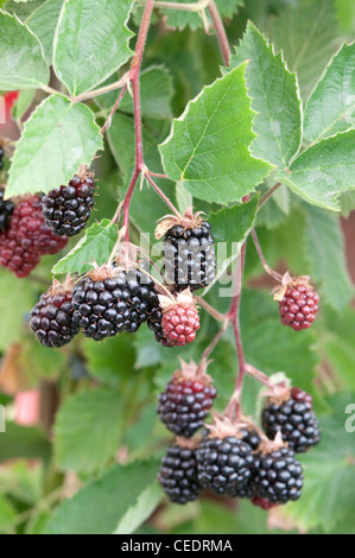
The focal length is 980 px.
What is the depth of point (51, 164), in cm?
27.8
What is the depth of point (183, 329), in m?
0.290
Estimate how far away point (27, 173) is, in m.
0.274
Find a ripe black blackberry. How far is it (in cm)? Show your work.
Location: (113, 302)
Edge pixels: (75, 315), (153, 286)
Size in pixels = sqrt((153 - 75)^2 + (315 - 286)^2) = 83 px
Actual size: about 2.5 cm
Distance = focal length * actual size / size in pixels = 980 * 2.5 / 83 = 29.5 cm
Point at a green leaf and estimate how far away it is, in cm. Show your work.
Location: (271, 99)
Edge pixels: (249, 21), (286, 165)
Size in pixels = sqrt((286 - 249)^2 + (165 - 21)^2) = 149 px
Actual size: about 4.9 cm
Distance = focal length * actual size / size in pixels = 980 * 4.9 / 149 = 32.2 cm
